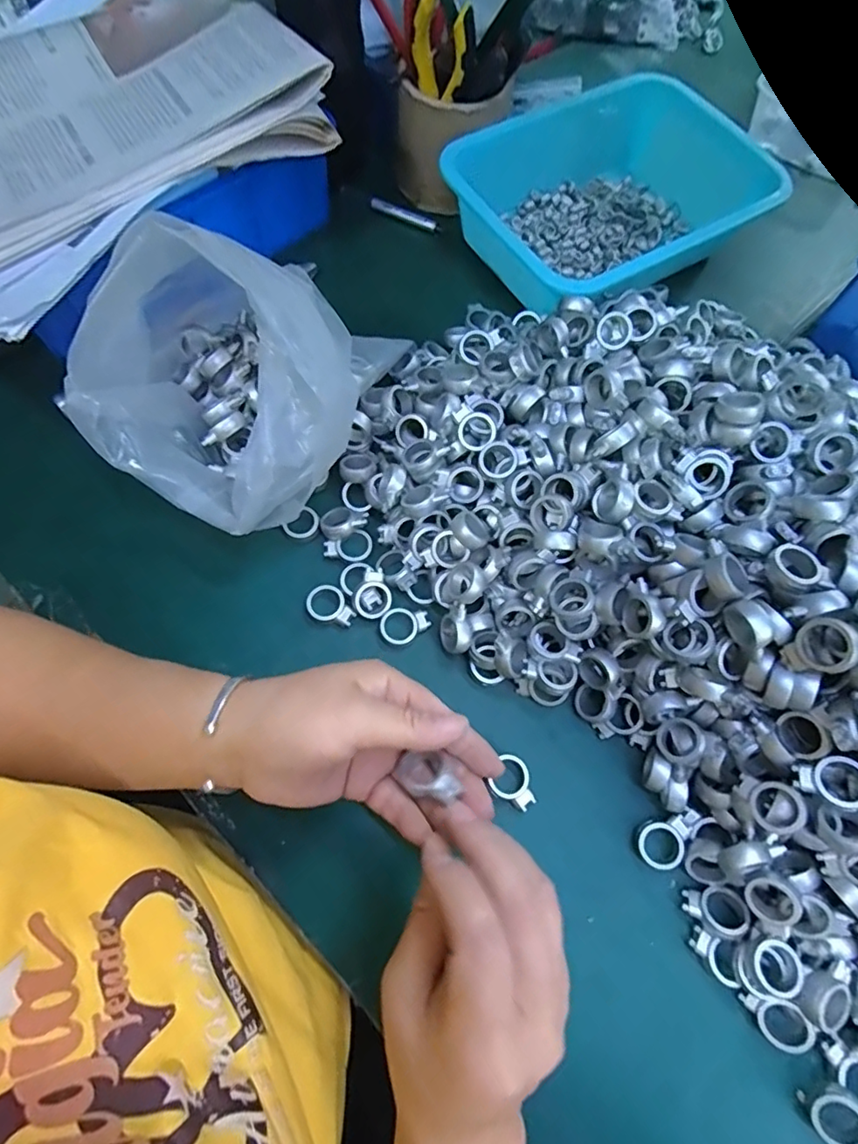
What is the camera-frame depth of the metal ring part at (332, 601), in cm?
37.0
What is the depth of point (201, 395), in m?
0.275
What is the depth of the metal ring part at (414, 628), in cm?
36.8
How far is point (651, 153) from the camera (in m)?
0.449
